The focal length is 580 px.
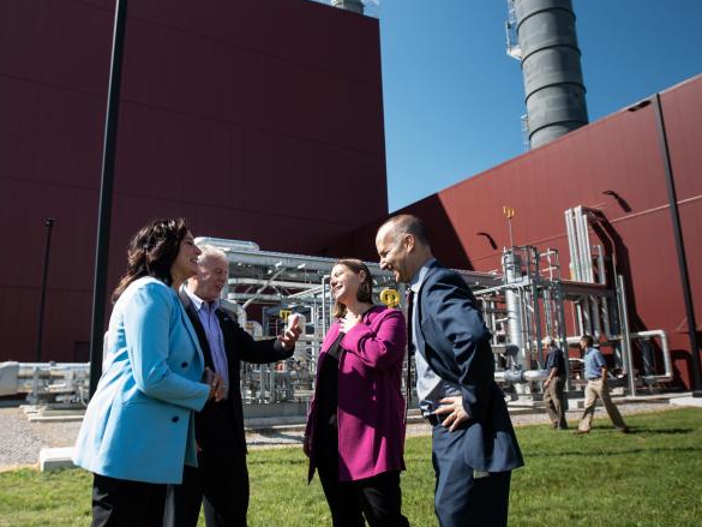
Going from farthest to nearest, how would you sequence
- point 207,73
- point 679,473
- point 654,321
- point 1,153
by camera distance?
point 207,73 → point 1,153 → point 654,321 → point 679,473

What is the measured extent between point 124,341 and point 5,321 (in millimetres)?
24576

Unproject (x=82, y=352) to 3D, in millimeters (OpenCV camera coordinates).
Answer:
(-11361, 3751, 24046)

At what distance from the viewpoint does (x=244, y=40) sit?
31179 millimetres

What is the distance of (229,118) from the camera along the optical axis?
97.5 feet

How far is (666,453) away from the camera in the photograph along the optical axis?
7134mm

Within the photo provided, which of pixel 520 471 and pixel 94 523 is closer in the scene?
pixel 94 523

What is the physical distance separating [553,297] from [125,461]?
1754 centimetres

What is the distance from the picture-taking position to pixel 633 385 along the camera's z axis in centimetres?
1795

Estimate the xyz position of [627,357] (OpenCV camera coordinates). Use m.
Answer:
(9.16, 3.11, 19.34)

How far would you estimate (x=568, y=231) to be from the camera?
68.7 feet

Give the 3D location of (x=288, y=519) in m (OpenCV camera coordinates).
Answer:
(-0.50, 2.05, 4.60)

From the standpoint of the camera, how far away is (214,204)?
93.0ft

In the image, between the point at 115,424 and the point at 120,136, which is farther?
the point at 120,136

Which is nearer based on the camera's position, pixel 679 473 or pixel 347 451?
pixel 347 451

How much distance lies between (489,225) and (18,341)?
2009 centimetres

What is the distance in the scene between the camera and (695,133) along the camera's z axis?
19.0 meters

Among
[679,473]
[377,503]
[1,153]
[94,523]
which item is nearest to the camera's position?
[94,523]

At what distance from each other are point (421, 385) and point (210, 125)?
94.3 ft

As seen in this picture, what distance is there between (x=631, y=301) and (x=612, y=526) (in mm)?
18048

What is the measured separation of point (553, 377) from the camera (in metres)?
10.3

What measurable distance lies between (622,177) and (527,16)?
16.4 m

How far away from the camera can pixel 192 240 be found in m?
2.90
